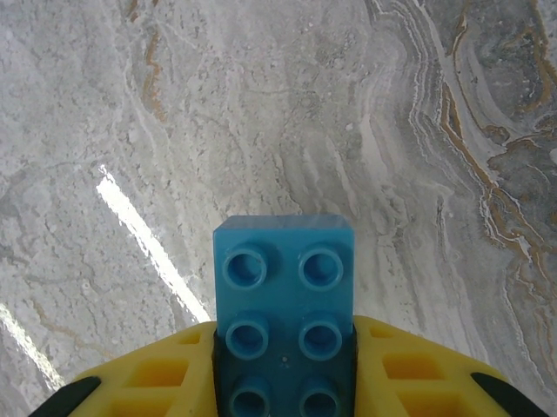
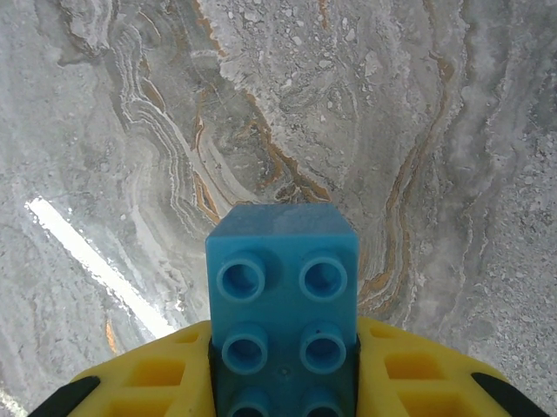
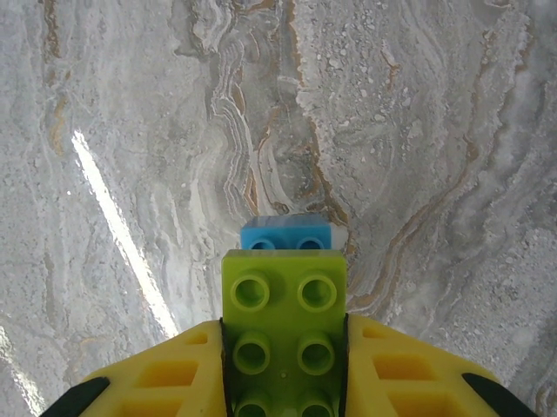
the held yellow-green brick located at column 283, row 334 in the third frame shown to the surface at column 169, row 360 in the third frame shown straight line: 26 millimetres
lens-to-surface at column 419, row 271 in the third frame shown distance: 195 millimetres
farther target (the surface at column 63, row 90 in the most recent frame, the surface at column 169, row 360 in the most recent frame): the surface at column 63, row 90 in the most recent frame
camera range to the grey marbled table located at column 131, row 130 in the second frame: 153 millimetres
